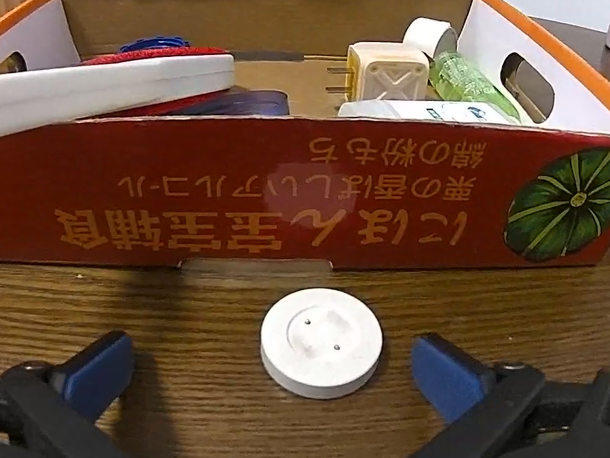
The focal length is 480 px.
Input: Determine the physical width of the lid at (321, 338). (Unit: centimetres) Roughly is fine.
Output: 4 centimetres, roughly.
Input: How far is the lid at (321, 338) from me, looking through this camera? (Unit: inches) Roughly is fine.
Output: The lid at (321, 338) sits about 6 inches away.
